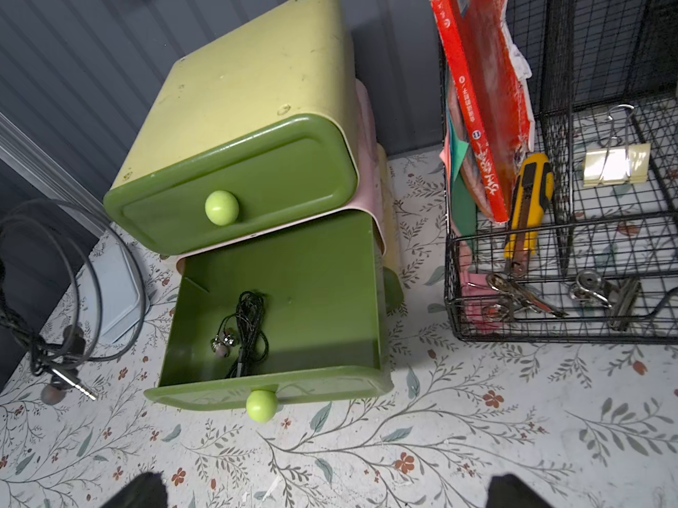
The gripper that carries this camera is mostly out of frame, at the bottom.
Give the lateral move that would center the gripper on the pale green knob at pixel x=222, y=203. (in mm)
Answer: 78 mm left
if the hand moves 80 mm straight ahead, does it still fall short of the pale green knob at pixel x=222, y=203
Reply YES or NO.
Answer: YES
